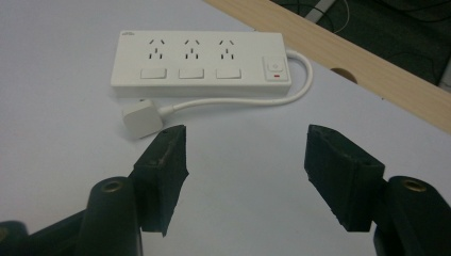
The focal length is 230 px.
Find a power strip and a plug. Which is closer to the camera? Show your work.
Power strip: at (172, 63), depth ≈ 27.9 cm
Plug: at (142, 117), depth ≈ 24.2 cm
Depths: 24.2 < 27.9
Closer: plug
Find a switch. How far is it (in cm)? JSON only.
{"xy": [155, 73], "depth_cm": 27.0}
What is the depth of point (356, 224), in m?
0.075
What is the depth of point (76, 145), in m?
0.255
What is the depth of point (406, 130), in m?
0.286
